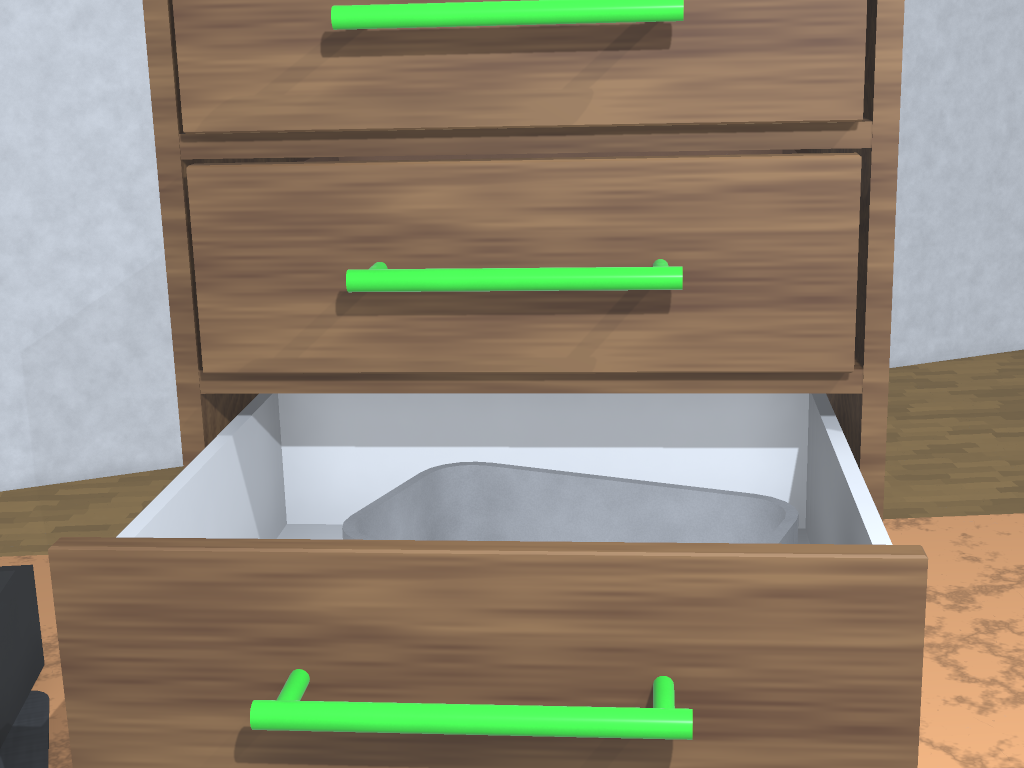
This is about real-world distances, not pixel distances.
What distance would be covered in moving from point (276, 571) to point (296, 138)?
26.2 cm

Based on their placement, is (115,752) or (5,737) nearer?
(115,752)

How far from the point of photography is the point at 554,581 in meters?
0.540

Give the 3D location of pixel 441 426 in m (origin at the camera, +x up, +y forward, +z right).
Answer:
(-0.025, 0.854, -0.042)

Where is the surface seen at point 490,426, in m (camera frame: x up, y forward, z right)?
(-0.025, 0.851, -0.013)

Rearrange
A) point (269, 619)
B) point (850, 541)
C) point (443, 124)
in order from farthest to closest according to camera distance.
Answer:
1. point (443, 124)
2. point (850, 541)
3. point (269, 619)

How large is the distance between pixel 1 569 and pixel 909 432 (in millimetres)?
3590

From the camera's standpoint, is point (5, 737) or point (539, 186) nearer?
point (539, 186)

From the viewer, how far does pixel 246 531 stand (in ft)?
2.598

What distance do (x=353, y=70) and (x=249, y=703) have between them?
0.310 meters

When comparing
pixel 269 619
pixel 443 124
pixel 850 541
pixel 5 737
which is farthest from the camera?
pixel 5 737

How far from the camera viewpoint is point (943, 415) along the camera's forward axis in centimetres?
440.3

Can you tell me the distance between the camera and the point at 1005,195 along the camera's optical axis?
499.5cm

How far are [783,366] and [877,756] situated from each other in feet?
0.750

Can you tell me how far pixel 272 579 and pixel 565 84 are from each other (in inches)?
11.25

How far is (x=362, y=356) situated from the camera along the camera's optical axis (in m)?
0.738

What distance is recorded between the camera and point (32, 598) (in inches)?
38.98

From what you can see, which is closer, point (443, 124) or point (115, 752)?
point (115, 752)

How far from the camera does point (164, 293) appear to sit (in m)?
3.978

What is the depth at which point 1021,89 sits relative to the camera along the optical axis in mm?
4918

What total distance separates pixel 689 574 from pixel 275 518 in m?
0.379

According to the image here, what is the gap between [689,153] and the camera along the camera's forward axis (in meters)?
1.002

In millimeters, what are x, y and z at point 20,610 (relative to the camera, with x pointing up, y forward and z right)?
(-150, 959, -326)
